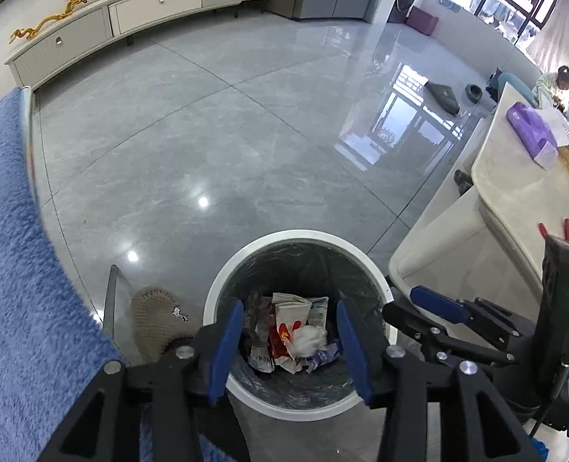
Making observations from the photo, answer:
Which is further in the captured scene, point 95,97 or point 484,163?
point 95,97

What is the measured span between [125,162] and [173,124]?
0.210 metres

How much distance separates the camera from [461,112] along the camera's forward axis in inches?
46.68

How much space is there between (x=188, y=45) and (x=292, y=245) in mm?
1370

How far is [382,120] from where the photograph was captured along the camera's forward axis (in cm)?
92.3

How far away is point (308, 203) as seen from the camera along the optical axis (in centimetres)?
67.6

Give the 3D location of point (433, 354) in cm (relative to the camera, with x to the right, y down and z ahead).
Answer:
(8.6, 7.1, 11.5)

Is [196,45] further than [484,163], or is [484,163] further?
[196,45]

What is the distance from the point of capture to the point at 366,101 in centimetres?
97.3

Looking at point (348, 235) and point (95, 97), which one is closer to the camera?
point (348, 235)

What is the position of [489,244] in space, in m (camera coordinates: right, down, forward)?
(0.277, 0.017, 0.262)

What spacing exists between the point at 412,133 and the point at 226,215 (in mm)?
831

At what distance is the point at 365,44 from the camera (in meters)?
1.367

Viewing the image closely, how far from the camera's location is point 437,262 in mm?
361

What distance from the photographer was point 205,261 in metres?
0.568

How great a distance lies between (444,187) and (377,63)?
3.615ft

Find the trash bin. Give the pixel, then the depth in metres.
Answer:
[294,237], 0.334 metres

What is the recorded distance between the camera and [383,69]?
119.6 cm
